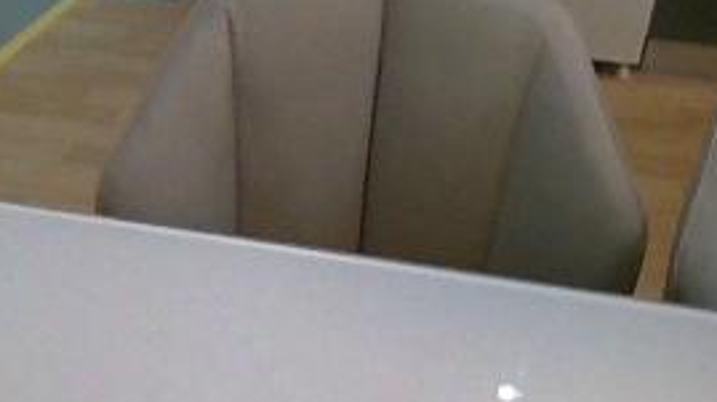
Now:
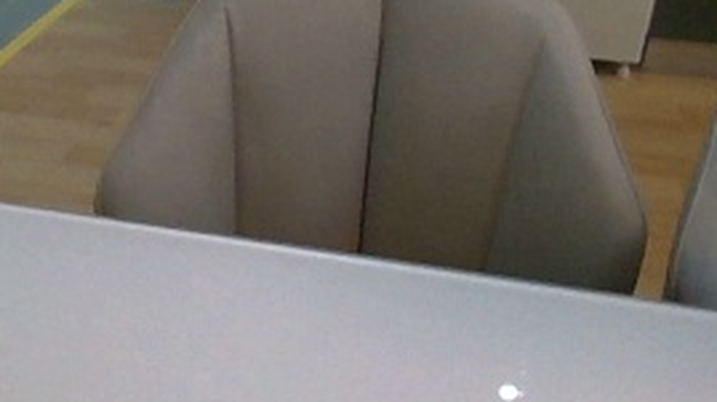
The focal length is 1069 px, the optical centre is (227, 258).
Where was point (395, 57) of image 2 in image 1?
[396, 57]
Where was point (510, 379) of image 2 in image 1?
[510, 379]
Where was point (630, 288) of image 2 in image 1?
[630, 289]
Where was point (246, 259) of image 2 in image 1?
[247, 259]
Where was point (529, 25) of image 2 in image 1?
[529, 25]
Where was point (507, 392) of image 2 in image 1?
[507, 393]
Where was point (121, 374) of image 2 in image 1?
[122, 373]
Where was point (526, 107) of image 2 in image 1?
[527, 108]
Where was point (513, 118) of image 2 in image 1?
[513, 118]
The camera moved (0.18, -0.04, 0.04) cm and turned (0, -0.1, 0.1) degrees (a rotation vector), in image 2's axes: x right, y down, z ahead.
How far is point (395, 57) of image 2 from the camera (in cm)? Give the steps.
Same point in image 1: (396, 57)
Lens distortion: small
Corrected for the turn = (396, 57) rotated by (0, 0.1, -0.1) degrees = (398, 57)
Shift in x = 398 - 395 = 3 px, too small to triangulate
Estimated depth ≈ 90.9 cm
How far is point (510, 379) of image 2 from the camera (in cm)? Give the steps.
Same point in image 1: (510, 379)
Lens distortion: small
Corrected for the turn = (510, 379) rotated by (0, 0.1, -0.1) degrees = (512, 379)
Shift in x = 512 - 510 = 2 px, too small to triangulate
Estimated depth ≈ 73.8 cm
